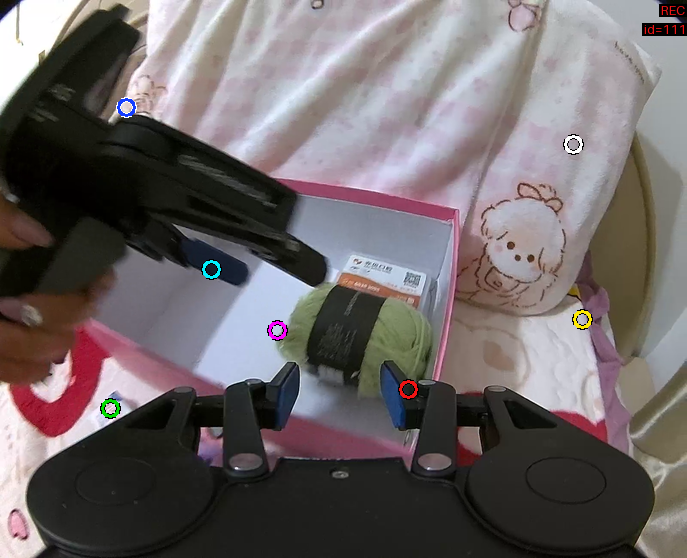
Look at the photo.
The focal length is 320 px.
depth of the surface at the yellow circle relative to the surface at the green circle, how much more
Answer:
5.2 centimeters behind.
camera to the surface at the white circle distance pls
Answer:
20.8 centimeters or so.
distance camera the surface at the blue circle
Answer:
30.6 centimeters, roughly.
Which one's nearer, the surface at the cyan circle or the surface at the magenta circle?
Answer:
The surface at the cyan circle is closer.
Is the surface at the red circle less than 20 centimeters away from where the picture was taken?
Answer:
Yes.
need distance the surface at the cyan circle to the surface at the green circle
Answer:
Roughly 18.5 centimeters in a straight line.
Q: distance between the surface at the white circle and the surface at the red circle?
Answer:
The distance is about 28.0 centimeters.
